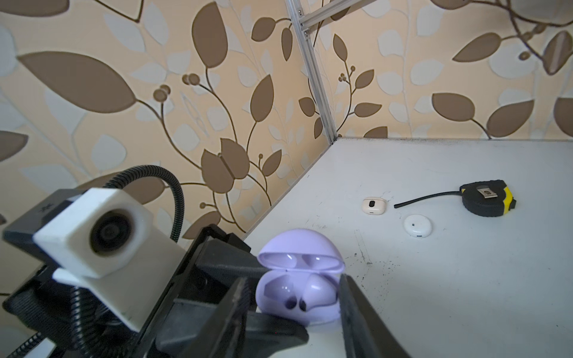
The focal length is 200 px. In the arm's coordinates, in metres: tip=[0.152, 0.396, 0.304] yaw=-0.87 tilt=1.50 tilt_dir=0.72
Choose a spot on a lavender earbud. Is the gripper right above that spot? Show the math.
Lavender earbud: at (319, 289)
Spot straight below the gripper: below the picture
Offset right in the picture ≈ 0.010 m
Offset up in the picture ≈ 0.004 m
Picture right, in the arm's axes = (cos(yaw), sin(yaw)) = (cos(-0.87), sin(-0.87)) = (0.645, -0.764)
Picture up, in the arm's axes = (-sin(yaw), cos(yaw)) = (0.764, 0.645)
Move = offset right · picture right + offset up · picture up = 0.010 · (0.645, -0.764) + 0.004 · (0.764, 0.645) = (0.010, -0.005) m
Goal = tip + move = (0.152, 0.396) + (0.010, -0.005) = (0.162, 0.391) m
Length of the move = √(0.010² + (-0.005)²) = 0.011 m
Lined up (within 0.02 m)? 0.011 < 0.02, so yes
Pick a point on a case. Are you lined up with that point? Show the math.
Case: at (279, 309)
Spot straight below the gripper: below the picture
Offset right in the picture ≈ -0.014 m
Offset up in the picture ≈ 0.002 m
Picture right, in the arm's axes = (cos(yaw), sin(yaw)) = (cos(-0.87), sin(-0.87)) = (0.645, -0.764)
Picture up, in the arm's axes = (-sin(yaw), cos(yaw)) = (0.764, 0.645)
Move = offset right · picture right + offset up · picture up = -0.014 · (0.645, -0.764) + 0.002 · (0.764, 0.645) = (-0.008, 0.012) m
Goal = tip + move = (0.152, 0.396) + (-0.008, 0.012) = (0.144, 0.408) m
Length of the move = √((-0.008)² + 0.012²) = 0.014 m
Lined up (within 0.02 m)? 0.014 < 0.02, so yes
